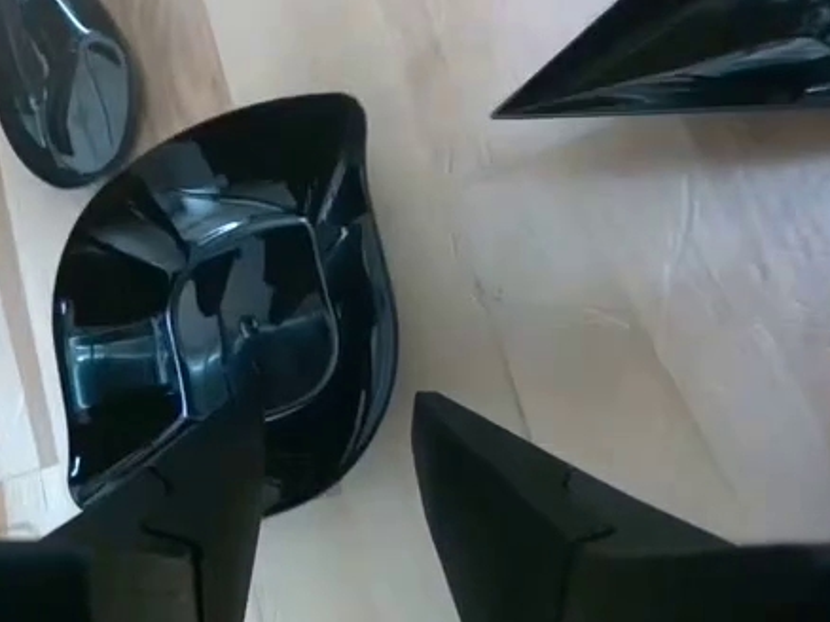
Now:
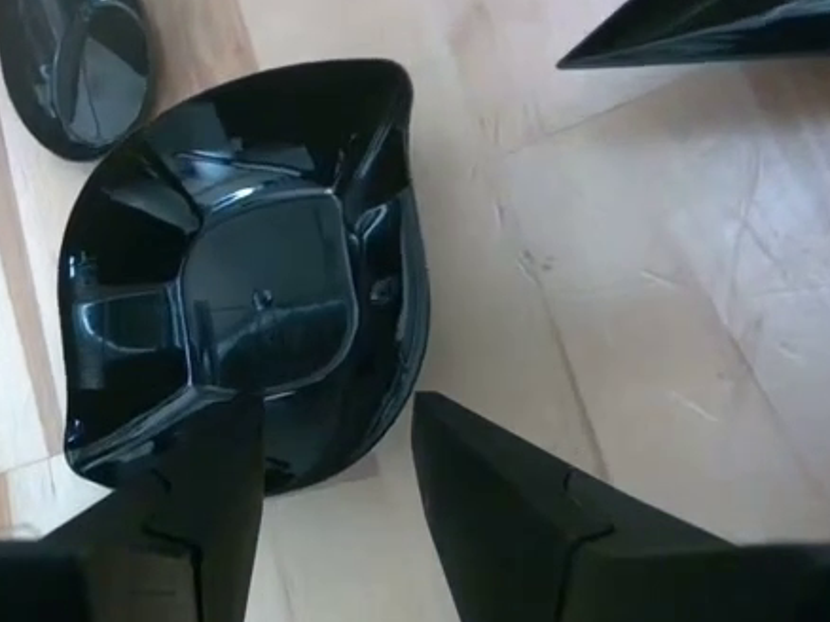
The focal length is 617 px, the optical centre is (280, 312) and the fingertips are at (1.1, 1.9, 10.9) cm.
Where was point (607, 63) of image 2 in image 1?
[535, 114]
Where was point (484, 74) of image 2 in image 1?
[439, 108]
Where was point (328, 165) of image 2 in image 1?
[303, 195]
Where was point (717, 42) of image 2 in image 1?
[643, 94]
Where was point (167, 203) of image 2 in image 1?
[154, 242]
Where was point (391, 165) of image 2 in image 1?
[350, 190]
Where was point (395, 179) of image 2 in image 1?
[354, 203]
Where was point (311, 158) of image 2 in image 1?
[291, 194]
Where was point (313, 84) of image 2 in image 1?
[282, 120]
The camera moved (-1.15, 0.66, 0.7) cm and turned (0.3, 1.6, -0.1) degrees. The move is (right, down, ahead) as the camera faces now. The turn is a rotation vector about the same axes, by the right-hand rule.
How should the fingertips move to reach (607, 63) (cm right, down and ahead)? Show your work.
Same point in image 1: (535, 114)
Lens distortion: small
Corrected for the turn = (535, 114) rotated by (-0.3, -1.6, 0.1) degrees = (515, 120)
Parallax in x = 515 - 607 = -92 px
Pixels from centre = 515 - 280 = 235 px
Depth = (focal length · move right - pixels from centre · move ahead) / parallax = (617 · (-1.15) - 235 · 0.7) / (-92) = (-709.55 - 164.5) / (-92) = -874.05 / (-92) = 9.5 cm
Right of the camera = (x - centre x) · depth / focal length = (607 - 280) · 9.5 / 617 = 5.0 cm
Down from the camera = (y - centre y) · depth / focal length = (63 - 312) · 9.5 / 617 = -3.8 cm
From the fingertips = (right, down, depth) - fingertips = (5.0, -3.8, 9.5) - (1.1, 1.9, 10.9) = (3.9, -5.7, -1.4) cm
If I closed now, would that point be between the fingertips? no
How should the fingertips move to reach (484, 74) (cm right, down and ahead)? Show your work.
Same point in image 1: (439, 108)
Lens distortion: small
Corrected for the turn = (439, 108) rotated by (-0.3, -1.6, 0.1) degrees = (421, 113)
Parallax in x = 421 - 484 = -63 px
Pixels from centre = 421 - 280 = 141 px
Depth = (focal length · move right - pixels from centre · move ahead) / parallax = (617 · (-1.15) - 141 · 0.7) / (-63) = (-709.55 - 98.7) / (-63) = -808.25 / (-63) = 12.8 cm
Right of the camera = (x - centre x) · depth / focal length = (484 - 280) · 12.8 / 617 = 4.2 cm
Down from the camera = (y - centre y) · depth / focal length = (74 - 312) · 12.8 / 617 = -4.9 cm
From the fingertips = (right, down, depth) - fingertips = (4.2, -4.9, 12.8) - (1.1, 1.9, 10.9) = (3.1, -6.8, 1.9) cm
If I closed now, would that point be between the fingertips? no
